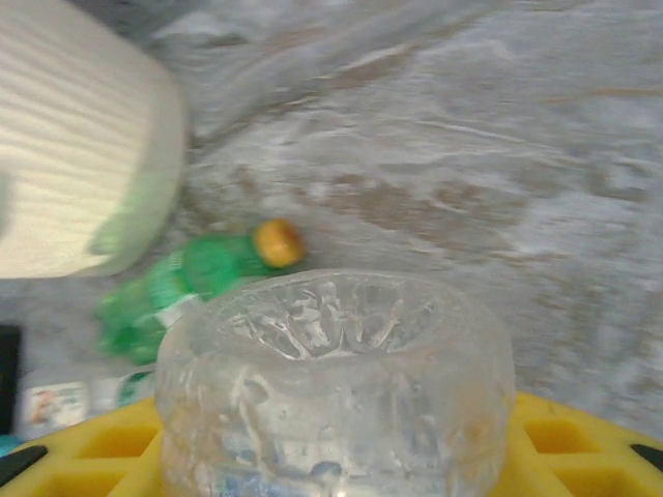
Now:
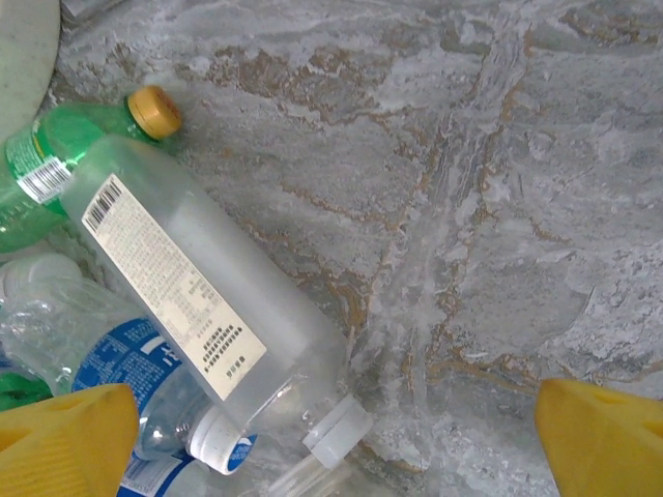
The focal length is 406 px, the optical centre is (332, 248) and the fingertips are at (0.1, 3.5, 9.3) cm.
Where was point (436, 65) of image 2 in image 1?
[582, 210]
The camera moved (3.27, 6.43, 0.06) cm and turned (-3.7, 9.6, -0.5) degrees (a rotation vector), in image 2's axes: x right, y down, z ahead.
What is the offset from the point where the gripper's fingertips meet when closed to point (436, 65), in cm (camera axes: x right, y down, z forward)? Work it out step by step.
In image 1: (582, 210)
Lens distortion: small
Corrected for the turn = (582, 210) rotated by (3.7, -9.6, 0.5) degrees = (498, 189)
Shift in y = 189 - 65 = 124 px
Pixels from centre = 189 - 248 = -59 px
Depth = (focal length * move down - pixels from centre * move ahead) / shift = (406 * 6.43 - (-59) * 0.06) / 124 = (2610.58 - (-3.54)) / 124 = 2614.12 / 124 = 21.1 cm
Right of the camera = (x - centre x) * depth / focal length = (436 - 332) * 21.1 / 406 = 5.4 cm
Down from the camera = (y - centre y) * depth / focal length = (65 - 248) * 21.1 / 406 = -9.5 cm
From the fingertips = (right, down, depth) - fingertips = (5.4, -9.5, 21.1) - (0.1, 3.5, 9.3) = (5.3, -13.0, 11.8) cm
If I closed now, would that point be between the fingertips? no
